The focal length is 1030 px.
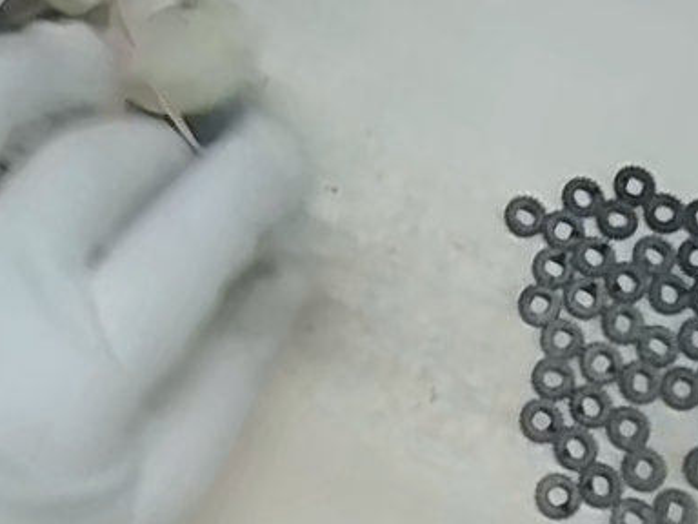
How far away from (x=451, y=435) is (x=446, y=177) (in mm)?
66

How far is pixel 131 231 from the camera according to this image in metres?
0.199

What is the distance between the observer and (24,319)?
0.594 feet

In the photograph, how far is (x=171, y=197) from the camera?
0.207 metres

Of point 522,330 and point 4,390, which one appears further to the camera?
point 522,330

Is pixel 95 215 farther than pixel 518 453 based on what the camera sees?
No

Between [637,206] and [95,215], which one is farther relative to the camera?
[637,206]

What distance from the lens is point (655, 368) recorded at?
253 mm

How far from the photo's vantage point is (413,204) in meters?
0.264

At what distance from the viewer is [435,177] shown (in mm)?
266

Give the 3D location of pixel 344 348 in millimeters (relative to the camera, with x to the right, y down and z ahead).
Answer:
(-1, 21, 253)

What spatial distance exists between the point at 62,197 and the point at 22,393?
1.50 inches

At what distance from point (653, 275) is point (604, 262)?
0.042 feet

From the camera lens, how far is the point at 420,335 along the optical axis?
0.839 ft

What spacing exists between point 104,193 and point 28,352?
36 millimetres

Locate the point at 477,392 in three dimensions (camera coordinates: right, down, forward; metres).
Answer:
(0.031, 0.032, 0.252)

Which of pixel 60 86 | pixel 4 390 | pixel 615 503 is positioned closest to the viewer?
pixel 4 390

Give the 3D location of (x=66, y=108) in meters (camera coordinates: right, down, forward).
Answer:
(-0.057, -0.031, 0.208)

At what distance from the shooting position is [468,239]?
0.858 ft

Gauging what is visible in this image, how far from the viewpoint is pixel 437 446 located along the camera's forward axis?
0.248m

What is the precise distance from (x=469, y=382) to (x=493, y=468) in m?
0.021

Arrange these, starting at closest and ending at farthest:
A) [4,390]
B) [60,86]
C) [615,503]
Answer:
[4,390] < [60,86] < [615,503]
